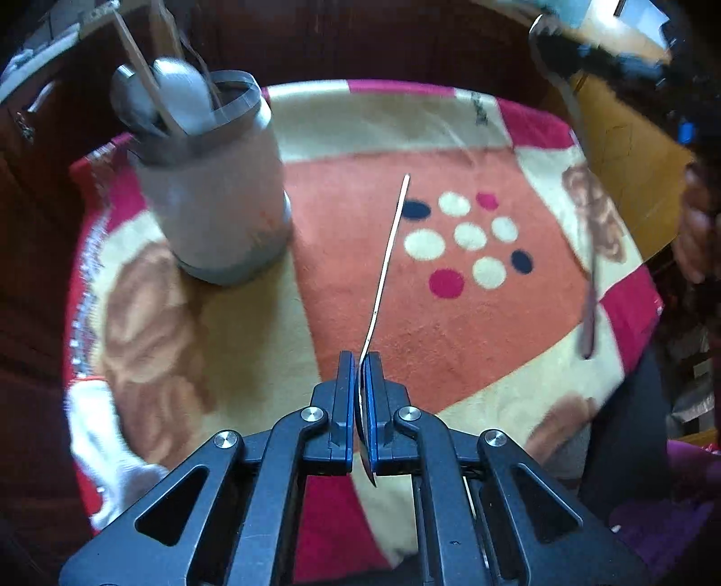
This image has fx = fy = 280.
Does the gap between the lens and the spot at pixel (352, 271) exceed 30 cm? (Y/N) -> N
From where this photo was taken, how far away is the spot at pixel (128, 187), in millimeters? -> approx. 211 mm
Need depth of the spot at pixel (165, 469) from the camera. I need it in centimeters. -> approx. 13.2 cm
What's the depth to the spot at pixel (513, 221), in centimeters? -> approx. 27.5 cm
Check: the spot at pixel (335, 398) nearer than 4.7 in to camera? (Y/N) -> Y
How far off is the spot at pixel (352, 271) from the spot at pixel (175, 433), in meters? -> approx. 0.183 m
